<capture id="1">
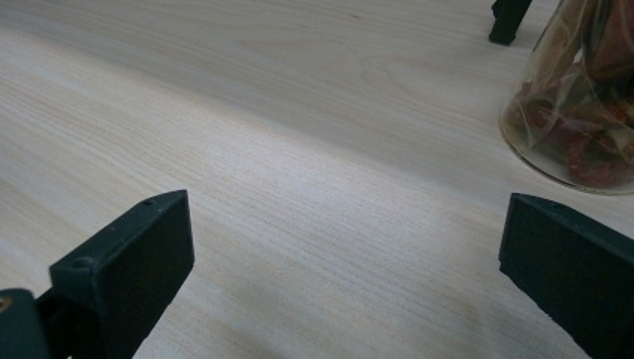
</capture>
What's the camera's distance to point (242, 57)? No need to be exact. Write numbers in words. One hundred ninety-two millimetres.
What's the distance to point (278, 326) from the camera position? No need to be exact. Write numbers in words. One hundred five millimetres.
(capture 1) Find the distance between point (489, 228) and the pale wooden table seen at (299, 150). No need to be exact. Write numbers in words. Eighty-three millimetres.
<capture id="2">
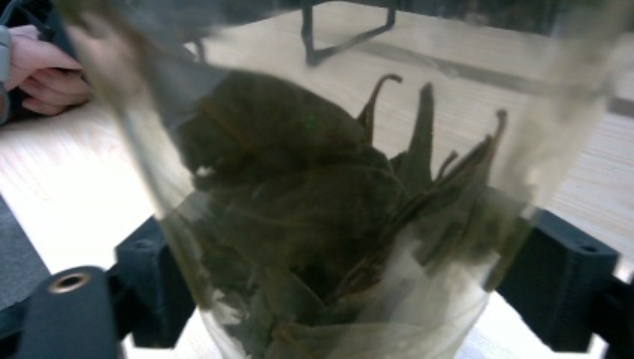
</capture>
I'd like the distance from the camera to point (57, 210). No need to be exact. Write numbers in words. One hundred ninety-six millimetres.
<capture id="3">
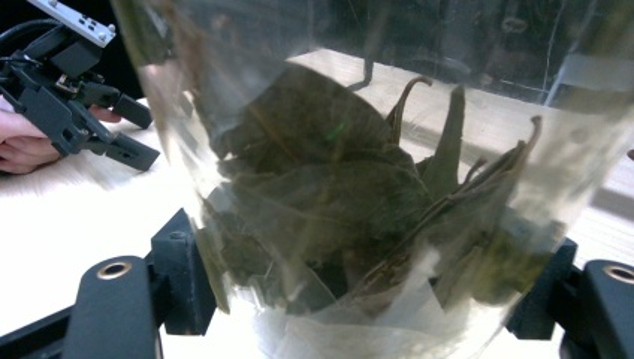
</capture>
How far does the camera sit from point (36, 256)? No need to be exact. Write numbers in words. Two hundred twenty-seven millimetres.
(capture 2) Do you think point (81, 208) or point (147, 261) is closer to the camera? Point (147, 261).
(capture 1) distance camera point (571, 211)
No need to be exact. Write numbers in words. Seventy-seven millimetres.
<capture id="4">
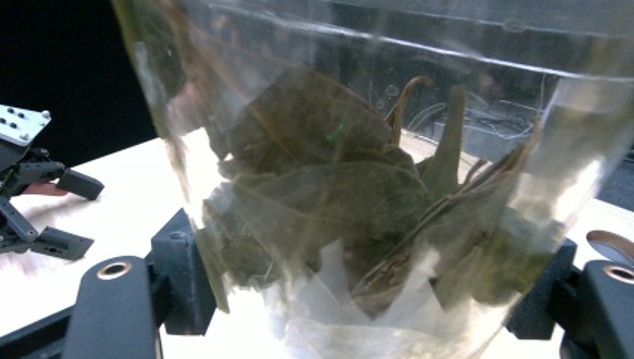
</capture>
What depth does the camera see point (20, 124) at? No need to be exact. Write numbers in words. Two hundred sixty-four millimetres.
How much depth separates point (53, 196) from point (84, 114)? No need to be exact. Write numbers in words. Six hundred forty-five millimetres.
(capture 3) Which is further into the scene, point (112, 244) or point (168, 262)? Point (112, 244).
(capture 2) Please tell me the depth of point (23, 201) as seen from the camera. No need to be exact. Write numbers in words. Two hundred two millimetres.
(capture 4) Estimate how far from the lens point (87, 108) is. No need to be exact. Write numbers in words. One thousand twenty-two millimetres.
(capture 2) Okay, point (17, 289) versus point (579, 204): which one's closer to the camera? Point (17, 289).
